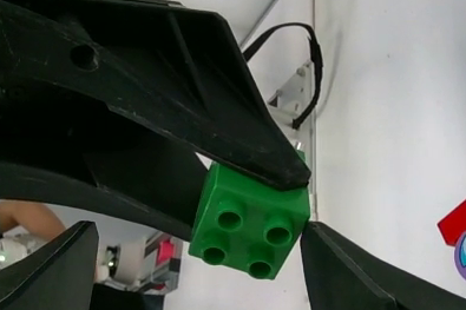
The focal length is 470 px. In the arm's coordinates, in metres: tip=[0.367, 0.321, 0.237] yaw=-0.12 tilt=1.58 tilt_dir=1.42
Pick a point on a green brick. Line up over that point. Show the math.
Green brick: at (250, 222)
Spot straight below the gripper: (216, 233)
Offset right in the picture ≈ 0.009 m
Offset up in the picture ≈ 0.001 m
Picture right, in the arm's axes = (cos(yaw), sin(yaw)) = (cos(-0.12), sin(-0.12)) = (0.993, -0.120)
Picture up, in the arm's axes = (-sin(yaw), cos(yaw)) = (0.120, 0.993)
Move = offset right × picture right + offset up × picture up = 0.009 × (0.993, -0.120) + 0.001 × (0.120, 0.993) = (0.009, 0.000) m
Goal = tip + move = (0.367, 0.321) + (0.009, 0.000) = (0.376, 0.321) m
Length of the move = √(0.009² + 0.000²) = 0.009 m
Lined up before moving (within 0.02 m)? 0.009 < 0.02, so yes
